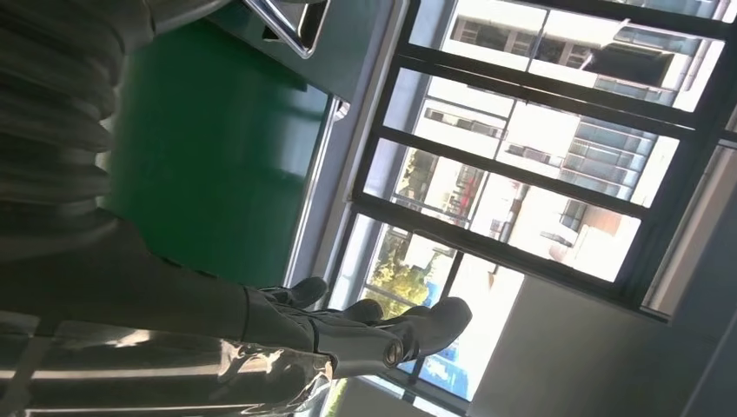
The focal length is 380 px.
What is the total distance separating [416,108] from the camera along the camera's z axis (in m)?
1.516

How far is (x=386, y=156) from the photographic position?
1.553 m
